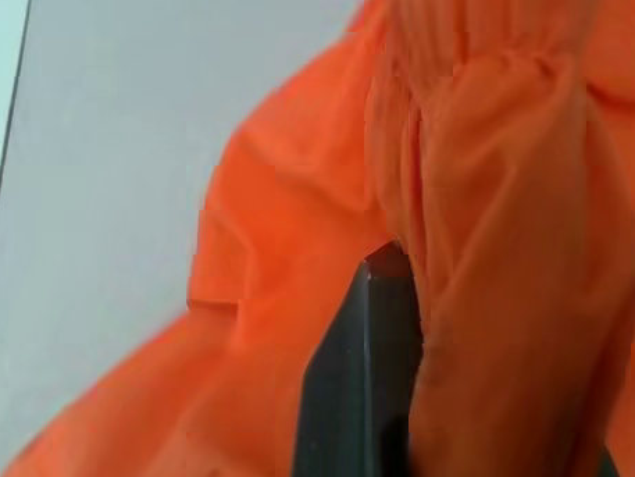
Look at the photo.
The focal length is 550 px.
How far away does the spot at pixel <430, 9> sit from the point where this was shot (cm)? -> 7.2 centimetres.
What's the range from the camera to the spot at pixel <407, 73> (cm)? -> 7.6 centimetres.
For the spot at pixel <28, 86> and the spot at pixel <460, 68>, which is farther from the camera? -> The spot at pixel <28, 86>.
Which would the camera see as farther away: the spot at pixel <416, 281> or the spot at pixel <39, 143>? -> The spot at pixel <39, 143>.
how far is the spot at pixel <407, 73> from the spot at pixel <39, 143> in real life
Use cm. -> 28.6 centimetres.
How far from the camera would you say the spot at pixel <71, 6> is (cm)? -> 34.4 centimetres.
